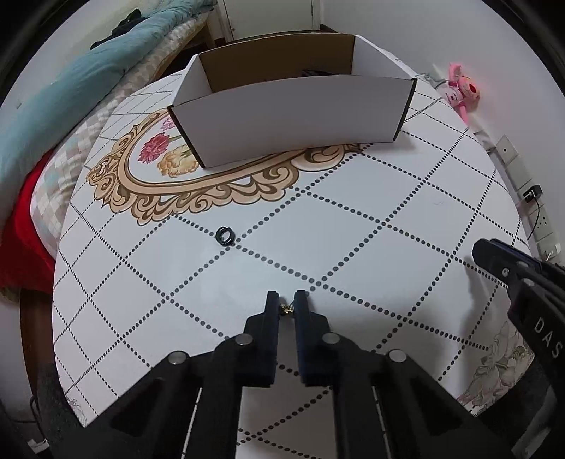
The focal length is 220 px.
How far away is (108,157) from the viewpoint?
0.207 m

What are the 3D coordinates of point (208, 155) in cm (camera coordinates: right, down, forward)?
(-6.2, -6.8, 15.8)

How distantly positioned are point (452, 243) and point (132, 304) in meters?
0.252

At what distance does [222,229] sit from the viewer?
0.146 m

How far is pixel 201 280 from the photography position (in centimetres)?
13.7

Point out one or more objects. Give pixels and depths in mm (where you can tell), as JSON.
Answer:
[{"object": "small black ring", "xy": [225, 236]}, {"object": "open white cardboard box", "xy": [293, 124], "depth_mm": 143}, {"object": "small gold-coloured earring", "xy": [285, 309], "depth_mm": 125}]

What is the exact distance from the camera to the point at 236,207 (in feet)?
0.507

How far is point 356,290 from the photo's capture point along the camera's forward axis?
127mm

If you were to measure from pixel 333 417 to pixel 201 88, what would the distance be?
11.28 inches

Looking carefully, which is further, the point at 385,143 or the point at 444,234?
the point at 385,143

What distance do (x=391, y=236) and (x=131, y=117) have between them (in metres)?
0.385

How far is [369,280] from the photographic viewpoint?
128 mm

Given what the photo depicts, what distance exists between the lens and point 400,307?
12.0 cm

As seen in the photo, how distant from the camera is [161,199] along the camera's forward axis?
0.541 ft

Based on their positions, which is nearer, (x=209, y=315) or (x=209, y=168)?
(x=209, y=315)

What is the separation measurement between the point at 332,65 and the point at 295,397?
307mm

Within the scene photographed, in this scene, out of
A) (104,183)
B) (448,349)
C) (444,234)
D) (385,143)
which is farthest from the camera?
(104,183)

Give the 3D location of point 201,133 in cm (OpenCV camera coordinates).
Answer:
(-6.0, -7.7, 13.5)
